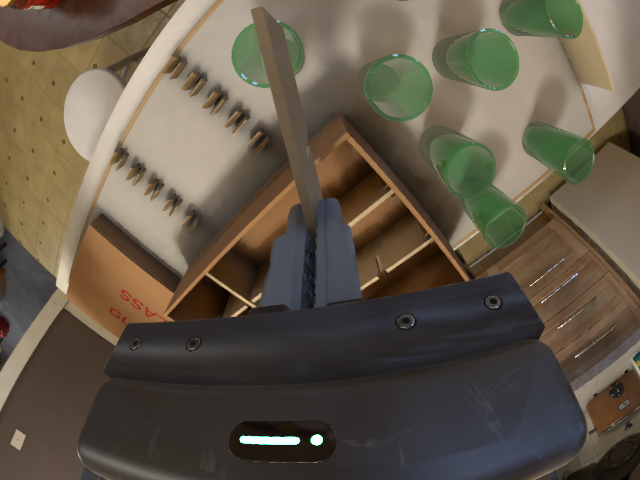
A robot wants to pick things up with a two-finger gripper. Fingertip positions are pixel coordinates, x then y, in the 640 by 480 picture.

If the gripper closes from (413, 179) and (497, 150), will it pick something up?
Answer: Yes

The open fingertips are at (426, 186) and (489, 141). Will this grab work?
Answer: Yes

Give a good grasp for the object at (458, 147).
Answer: [[433, 189], [478, 128]]

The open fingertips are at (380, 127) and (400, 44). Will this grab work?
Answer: Yes

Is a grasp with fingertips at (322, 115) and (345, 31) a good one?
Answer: No

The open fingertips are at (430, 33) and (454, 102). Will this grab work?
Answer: No

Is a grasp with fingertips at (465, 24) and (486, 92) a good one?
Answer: Yes

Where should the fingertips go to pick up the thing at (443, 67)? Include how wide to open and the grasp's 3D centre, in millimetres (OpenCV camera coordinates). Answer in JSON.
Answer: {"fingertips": [[470, 18], [477, 99]], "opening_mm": 72, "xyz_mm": [129, -150, 185]}

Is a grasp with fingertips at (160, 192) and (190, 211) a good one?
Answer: No

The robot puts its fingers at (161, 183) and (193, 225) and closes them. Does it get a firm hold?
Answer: No

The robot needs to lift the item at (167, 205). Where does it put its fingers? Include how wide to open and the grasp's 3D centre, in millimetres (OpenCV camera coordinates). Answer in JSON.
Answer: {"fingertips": [[167, 213], [181, 191]], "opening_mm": 39, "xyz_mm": [-174, -44, 315]}

